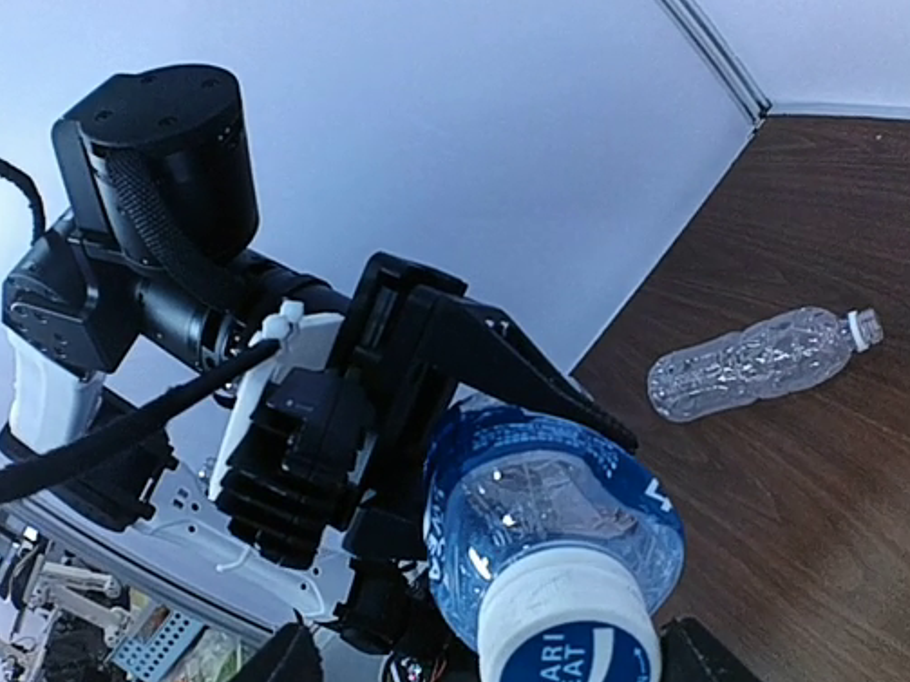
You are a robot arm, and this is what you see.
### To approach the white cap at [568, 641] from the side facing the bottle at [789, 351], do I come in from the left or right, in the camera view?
right

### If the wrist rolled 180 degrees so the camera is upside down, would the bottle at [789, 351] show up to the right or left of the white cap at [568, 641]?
left

